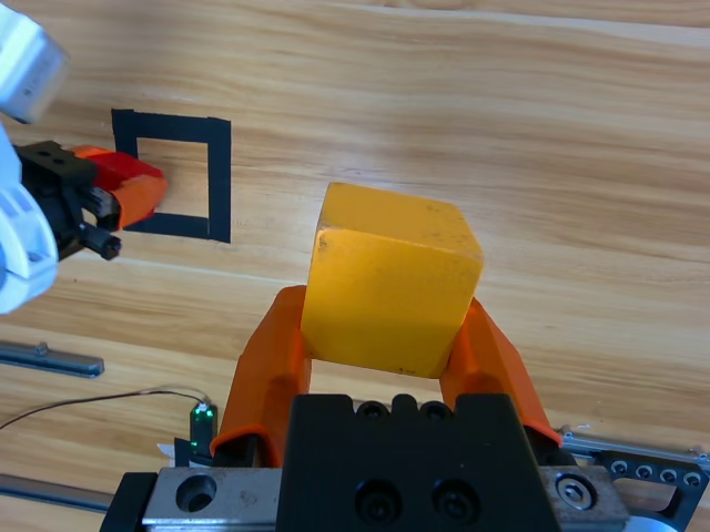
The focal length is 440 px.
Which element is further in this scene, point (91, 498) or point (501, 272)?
point (91, 498)

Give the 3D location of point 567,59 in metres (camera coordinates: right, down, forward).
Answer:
(0.148, -0.150, 0.299)

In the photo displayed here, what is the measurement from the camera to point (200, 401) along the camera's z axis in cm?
43.6

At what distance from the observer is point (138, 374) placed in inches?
17.44

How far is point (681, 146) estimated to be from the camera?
1.011ft

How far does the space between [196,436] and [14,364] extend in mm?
200

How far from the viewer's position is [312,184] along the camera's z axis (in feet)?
1.157

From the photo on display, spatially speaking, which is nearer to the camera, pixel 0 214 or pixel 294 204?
pixel 0 214

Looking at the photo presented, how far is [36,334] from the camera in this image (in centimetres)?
44.2

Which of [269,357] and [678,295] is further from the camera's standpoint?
[678,295]

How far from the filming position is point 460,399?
82 mm

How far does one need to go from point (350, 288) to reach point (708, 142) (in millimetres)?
332

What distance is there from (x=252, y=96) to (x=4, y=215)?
0.630 feet

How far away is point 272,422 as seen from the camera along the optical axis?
9.1 centimetres

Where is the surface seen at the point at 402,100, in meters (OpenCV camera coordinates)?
(0.035, -0.130, 0.322)

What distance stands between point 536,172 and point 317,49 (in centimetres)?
18.7

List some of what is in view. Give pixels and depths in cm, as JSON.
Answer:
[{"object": "yellow cube", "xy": [392, 280], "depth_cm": 11.1}]

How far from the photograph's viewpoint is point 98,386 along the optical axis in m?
0.456
